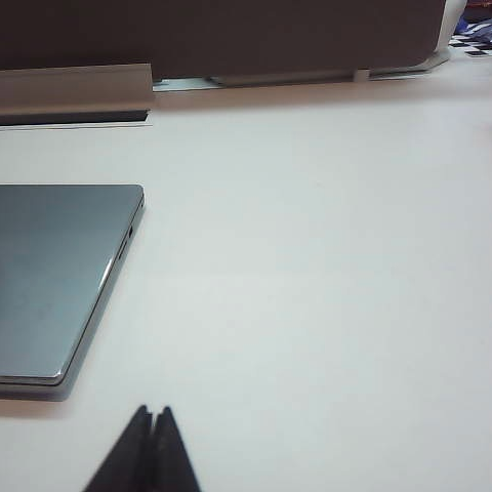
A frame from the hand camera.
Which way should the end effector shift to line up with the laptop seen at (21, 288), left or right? left
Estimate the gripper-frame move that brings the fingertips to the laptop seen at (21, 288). 0.117 m left, 0.111 m down, 0.192 m forward
